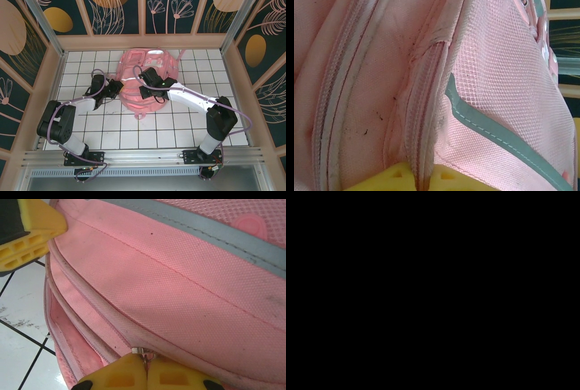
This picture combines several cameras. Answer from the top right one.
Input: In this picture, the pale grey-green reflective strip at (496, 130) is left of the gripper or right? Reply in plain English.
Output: To line up with the pale grey-green reflective strip at (496, 130), the gripper must shift right.
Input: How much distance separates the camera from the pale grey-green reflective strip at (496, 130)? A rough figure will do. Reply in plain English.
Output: The picture puts the pale grey-green reflective strip at (496, 130) at a depth of 12cm.
